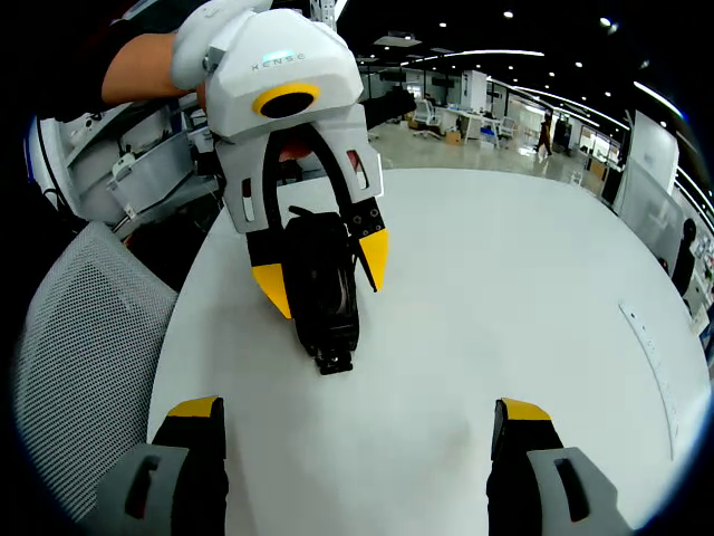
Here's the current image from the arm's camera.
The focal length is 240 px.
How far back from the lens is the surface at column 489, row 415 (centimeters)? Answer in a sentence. From the lens, the surface at column 489, row 415 is about 12.9 cm away.
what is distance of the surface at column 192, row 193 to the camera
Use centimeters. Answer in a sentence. Relative to the camera, the surface at column 192, row 193 sits at a depth of 84.6 cm.
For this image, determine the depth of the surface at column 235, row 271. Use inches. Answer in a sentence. The surface at column 235, row 271 has a depth from the camera of 9.8 in.
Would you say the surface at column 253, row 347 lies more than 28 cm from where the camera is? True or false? false
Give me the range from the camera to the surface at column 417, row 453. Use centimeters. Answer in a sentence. Relative to the camera, the surface at column 417, row 453 sits at a depth of 11.9 cm.
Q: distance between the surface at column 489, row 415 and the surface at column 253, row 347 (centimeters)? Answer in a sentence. The 3D distance between the surface at column 489, row 415 and the surface at column 253, row 347 comes to 19.1 cm.
